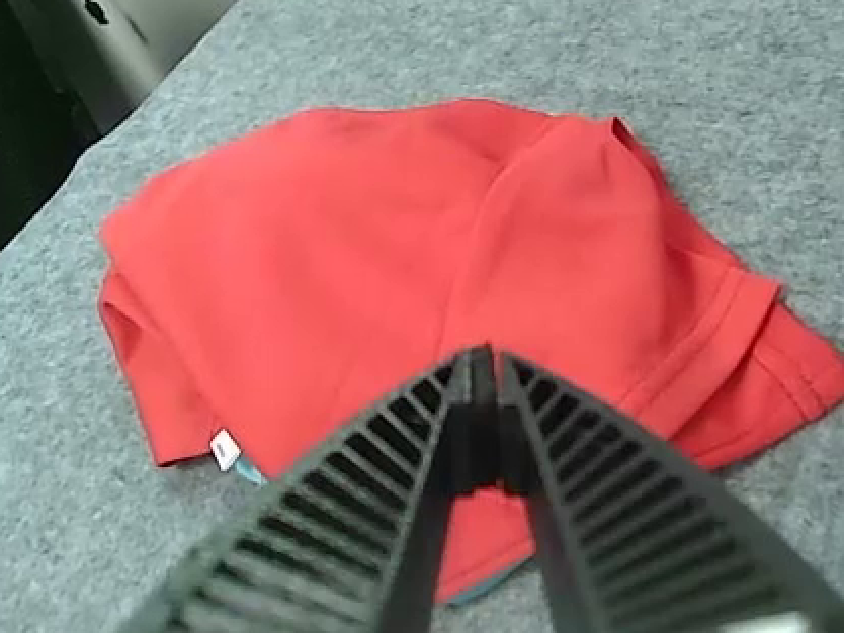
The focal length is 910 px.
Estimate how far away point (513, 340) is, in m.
0.25
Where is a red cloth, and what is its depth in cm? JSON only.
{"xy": [316, 259], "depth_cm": 28.3}
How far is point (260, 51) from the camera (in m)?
0.47
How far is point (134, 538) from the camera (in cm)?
29.9
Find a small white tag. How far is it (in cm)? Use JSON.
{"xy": [225, 451], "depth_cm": 28.5}
